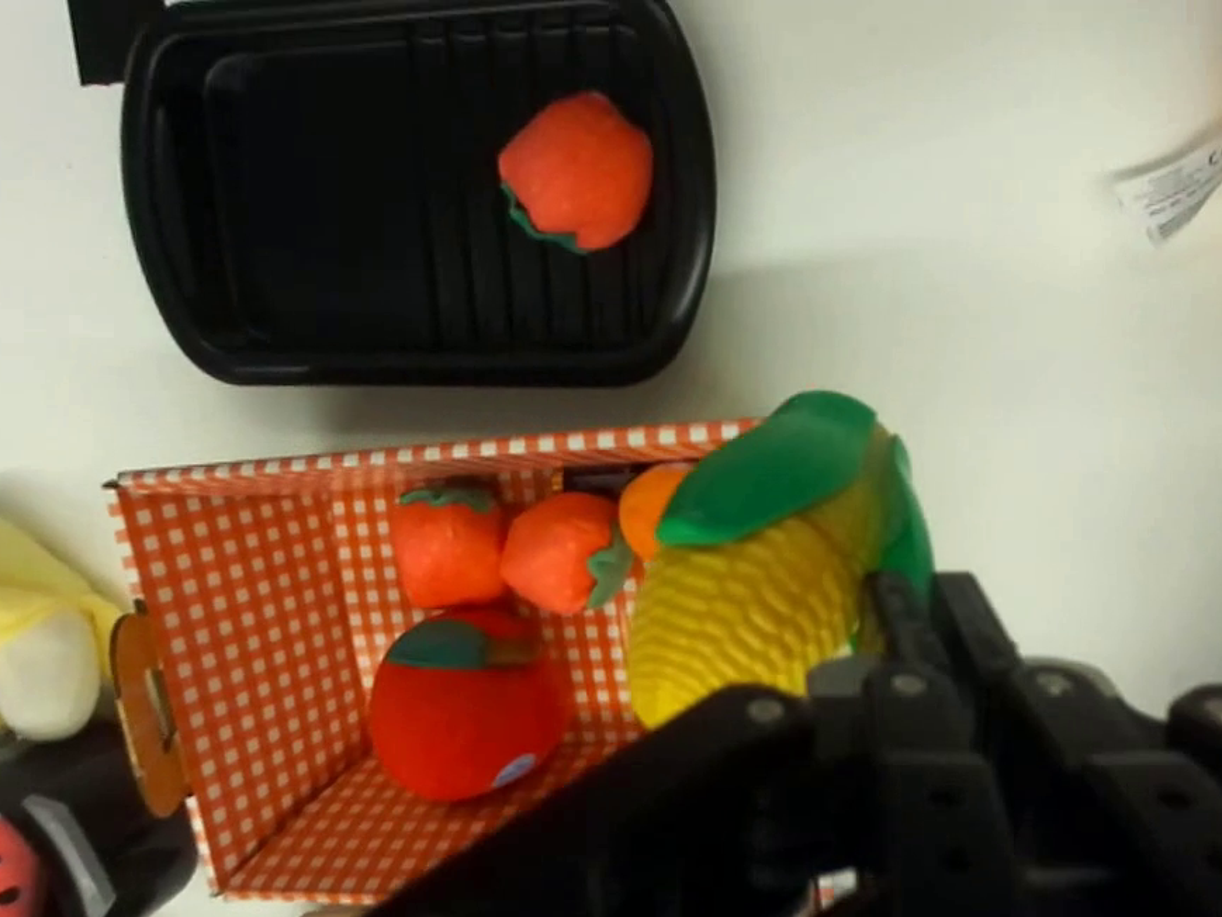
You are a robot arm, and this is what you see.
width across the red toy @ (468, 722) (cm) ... 7.6
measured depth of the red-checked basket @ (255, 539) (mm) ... 436
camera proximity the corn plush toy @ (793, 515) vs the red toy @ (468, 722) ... corn plush toy
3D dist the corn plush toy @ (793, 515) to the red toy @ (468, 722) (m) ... 0.266
